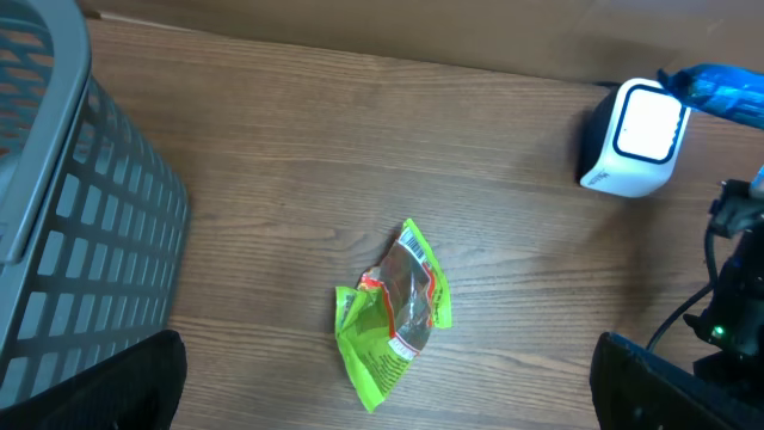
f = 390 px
Along the tool axis, the green packet sits beyond the tool tip by 9.8 in.
Lining my fingers up with the grey basket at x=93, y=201 takes a sideways move of 8.2 in to the left.
The forward offset of the grey basket from the gripper's fingertips along the gripper's pointing direction is 7.1 in.
